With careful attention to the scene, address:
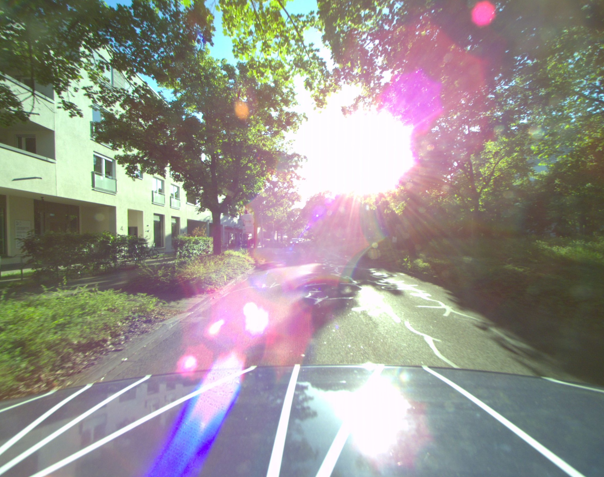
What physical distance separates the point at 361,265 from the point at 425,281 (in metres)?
5.97

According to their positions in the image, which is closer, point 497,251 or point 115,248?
point 115,248

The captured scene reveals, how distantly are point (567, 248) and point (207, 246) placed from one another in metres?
22.4

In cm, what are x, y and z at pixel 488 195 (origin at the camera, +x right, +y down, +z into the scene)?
(1878, -433, 2548)

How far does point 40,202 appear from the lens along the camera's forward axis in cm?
1354

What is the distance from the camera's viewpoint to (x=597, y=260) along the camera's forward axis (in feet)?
30.2

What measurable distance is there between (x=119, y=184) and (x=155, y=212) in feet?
14.0

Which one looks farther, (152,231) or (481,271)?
(152,231)

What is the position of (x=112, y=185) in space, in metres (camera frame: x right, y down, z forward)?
(-12.19, -3.36, 15.73)

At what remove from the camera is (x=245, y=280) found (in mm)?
10256

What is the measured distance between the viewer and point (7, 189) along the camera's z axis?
32.9 ft

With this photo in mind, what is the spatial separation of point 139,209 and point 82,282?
445 inches

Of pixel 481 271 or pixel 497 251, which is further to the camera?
pixel 497 251

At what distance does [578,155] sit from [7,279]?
27.2 meters

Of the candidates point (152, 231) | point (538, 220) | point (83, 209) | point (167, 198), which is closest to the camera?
point (83, 209)

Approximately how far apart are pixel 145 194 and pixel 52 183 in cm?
735

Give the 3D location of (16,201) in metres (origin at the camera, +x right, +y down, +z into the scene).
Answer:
(-14.43, -1.88, 12.28)

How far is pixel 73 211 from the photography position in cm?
1550

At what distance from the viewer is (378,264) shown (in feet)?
48.5

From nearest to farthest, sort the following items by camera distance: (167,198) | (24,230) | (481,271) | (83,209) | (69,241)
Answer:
(481,271), (69,241), (24,230), (83,209), (167,198)

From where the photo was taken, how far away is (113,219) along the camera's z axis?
16.0 metres

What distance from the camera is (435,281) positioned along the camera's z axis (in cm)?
888

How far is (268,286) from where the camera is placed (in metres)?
8.77
